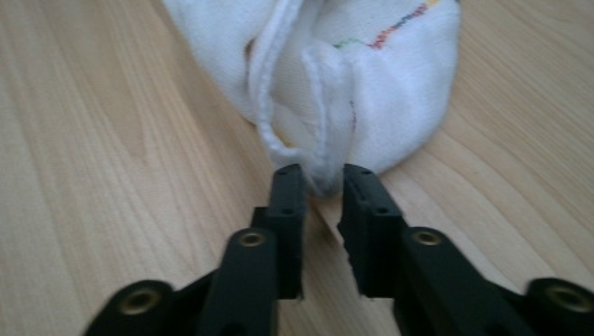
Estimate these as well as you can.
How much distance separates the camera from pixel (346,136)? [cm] The distance from the camera to pixel (346,136) is 9.9 cm.
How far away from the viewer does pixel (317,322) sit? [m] The range from the camera to pixel (317,322) is 0.107 m.
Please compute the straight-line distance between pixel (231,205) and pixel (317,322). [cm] The estimated distance from pixel (317,322) to pixel (231,205) is 5.4 cm.
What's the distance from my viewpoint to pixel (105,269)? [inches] Looking through the camera, pixel (105,269) is about 4.3 in away.
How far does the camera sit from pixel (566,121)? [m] From where the picture was taken, pixel (566,121) is about 0.145 m away.
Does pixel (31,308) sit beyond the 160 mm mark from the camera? no
